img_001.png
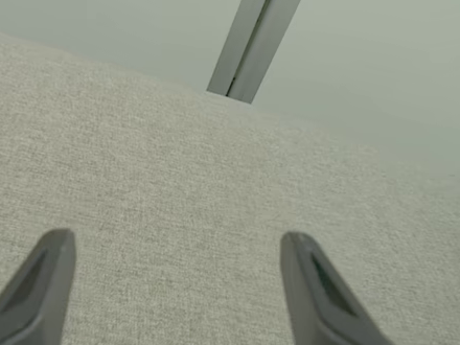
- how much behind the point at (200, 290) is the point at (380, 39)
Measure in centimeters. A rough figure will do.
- Roughly 55 cm.
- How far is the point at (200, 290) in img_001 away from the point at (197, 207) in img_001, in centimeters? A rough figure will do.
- Roughly 6 cm.
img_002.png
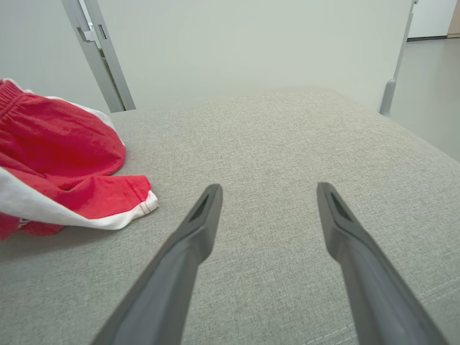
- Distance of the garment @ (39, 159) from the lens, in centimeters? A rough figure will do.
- Roughly 26 cm.
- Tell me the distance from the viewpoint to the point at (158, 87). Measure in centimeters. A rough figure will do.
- Roughly 77 cm.
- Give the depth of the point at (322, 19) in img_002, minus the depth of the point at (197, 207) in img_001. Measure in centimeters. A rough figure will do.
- 43 cm.
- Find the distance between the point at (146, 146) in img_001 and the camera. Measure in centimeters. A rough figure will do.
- Roughly 32 cm.
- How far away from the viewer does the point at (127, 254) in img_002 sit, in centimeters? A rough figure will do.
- Roughly 22 cm.
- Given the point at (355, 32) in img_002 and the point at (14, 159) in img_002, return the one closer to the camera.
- The point at (14, 159) in img_002.
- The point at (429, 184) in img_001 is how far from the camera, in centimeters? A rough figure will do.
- Roughly 47 cm.
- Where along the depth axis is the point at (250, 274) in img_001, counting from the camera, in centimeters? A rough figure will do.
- Roughly 26 cm.
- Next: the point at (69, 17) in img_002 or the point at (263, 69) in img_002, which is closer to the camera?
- The point at (69, 17) in img_002.
